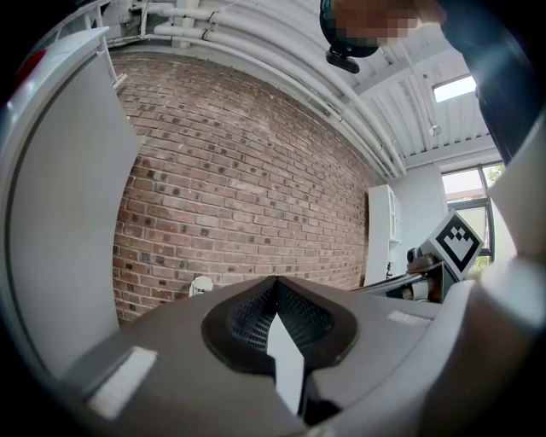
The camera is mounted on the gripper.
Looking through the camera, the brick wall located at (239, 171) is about 27.5in away.
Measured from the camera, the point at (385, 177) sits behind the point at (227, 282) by 56.2in.
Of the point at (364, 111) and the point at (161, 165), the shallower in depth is the point at (161, 165).
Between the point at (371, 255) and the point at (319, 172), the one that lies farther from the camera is the point at (371, 255).
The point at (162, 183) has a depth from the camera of 19.7in.
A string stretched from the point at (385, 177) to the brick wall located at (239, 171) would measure 110.8in.
